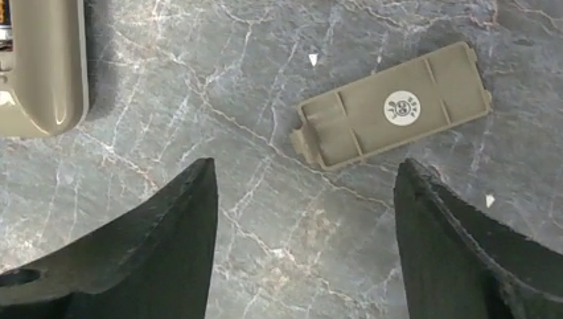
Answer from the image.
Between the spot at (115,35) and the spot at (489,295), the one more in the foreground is the spot at (489,295).
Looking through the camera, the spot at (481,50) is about 0.168 meters away.
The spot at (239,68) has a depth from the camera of 0.182 meters.
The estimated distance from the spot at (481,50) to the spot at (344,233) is 0.074 meters.
